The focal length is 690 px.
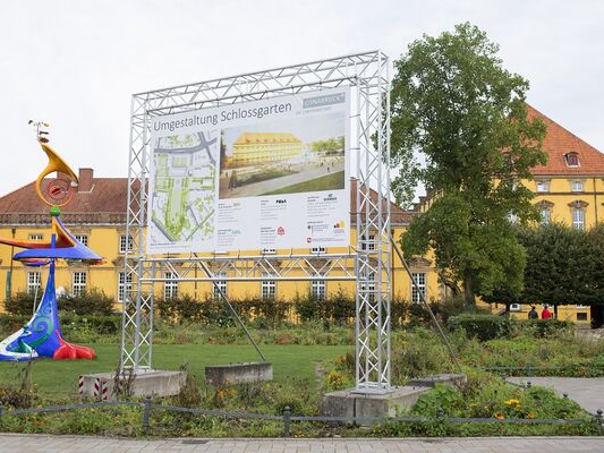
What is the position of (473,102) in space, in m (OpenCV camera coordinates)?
(8.39, -6.09, 33.75)

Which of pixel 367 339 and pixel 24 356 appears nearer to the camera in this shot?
pixel 367 339

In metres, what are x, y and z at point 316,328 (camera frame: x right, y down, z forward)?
(0.69, 4.77, 32.03)

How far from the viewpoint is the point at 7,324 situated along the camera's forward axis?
99.4ft

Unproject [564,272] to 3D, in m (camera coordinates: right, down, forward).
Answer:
(16.48, 2.88, 43.09)

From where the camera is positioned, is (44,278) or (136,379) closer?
(136,379)

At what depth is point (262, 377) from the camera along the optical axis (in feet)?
48.5

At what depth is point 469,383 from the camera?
11.9m

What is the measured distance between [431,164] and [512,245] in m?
5.80

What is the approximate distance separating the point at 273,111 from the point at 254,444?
6157 millimetres

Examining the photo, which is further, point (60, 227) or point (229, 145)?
point (60, 227)

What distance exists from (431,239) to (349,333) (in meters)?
7.46

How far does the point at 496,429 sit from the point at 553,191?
5223 centimetres

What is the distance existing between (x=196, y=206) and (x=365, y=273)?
154 inches

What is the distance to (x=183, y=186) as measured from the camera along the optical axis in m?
13.6

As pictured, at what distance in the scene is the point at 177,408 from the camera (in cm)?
979

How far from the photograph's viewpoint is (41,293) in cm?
4795

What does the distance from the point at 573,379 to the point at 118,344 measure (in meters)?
16.5

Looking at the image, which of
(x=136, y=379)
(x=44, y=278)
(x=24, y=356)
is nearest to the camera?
(x=136, y=379)

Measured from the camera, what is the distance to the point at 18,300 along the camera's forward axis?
41070 mm

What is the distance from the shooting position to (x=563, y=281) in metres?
43.0

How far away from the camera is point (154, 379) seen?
1246 centimetres

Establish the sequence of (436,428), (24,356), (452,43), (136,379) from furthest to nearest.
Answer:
(452,43) → (24,356) → (136,379) → (436,428)
